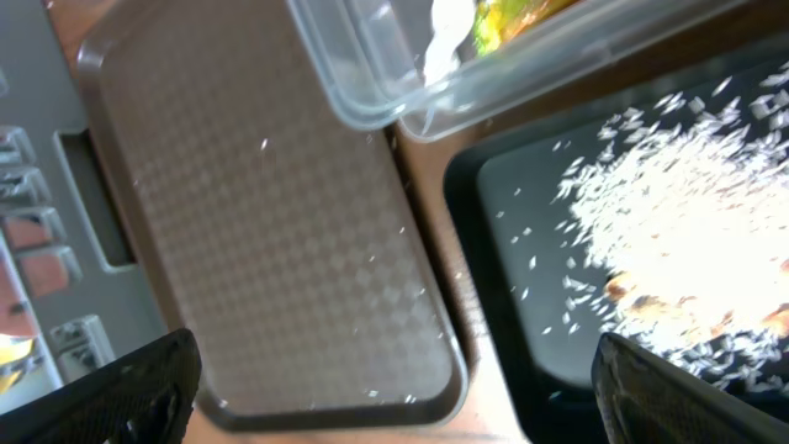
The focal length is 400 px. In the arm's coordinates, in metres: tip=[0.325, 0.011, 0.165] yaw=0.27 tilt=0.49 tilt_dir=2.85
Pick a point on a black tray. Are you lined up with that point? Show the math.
Black tray: at (502, 178)
Where the gripper would land: (505, 233)
Offset right in the picture ≈ -0.003 m
Offset up in the picture ≈ 0.034 m
Picture right, in the arm's axes = (cos(yaw), sin(yaw)) = (cos(0.27), sin(0.27)) = (0.964, 0.267)
Picture up, in the arm's axes = (-sin(yaw), cos(yaw)) = (-0.267, 0.964)
Move = offset right × picture right + offset up × picture up = -0.003 × (0.964, 0.267) + 0.034 × (-0.267, 0.964) = (-0.012, 0.032) m
Goal = tip + move = (0.325, 0.011) + (-0.012, 0.032) = (0.313, 0.043) m
Distance to move = √((-0.012)² + 0.032²) = 0.034 m
Lined up (within 0.02 m)? 0.034 ≥ 0.02, so no
